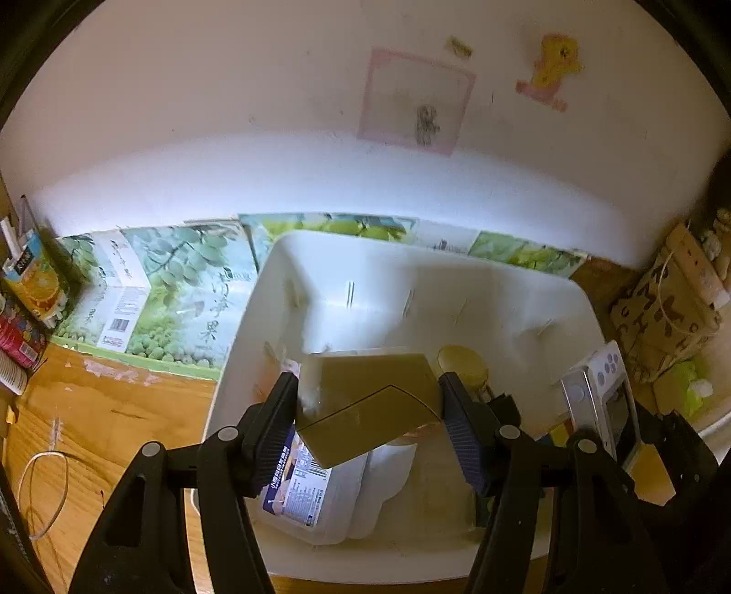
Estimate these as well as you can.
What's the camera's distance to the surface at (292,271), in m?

0.250 meters

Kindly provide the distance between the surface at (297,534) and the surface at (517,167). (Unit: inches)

12.2 inches

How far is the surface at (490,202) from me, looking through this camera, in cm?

21.3 centimeters

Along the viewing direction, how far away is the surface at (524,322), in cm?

29.0 centimeters

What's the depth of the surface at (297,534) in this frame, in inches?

5.1 inches

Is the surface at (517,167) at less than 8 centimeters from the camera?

no

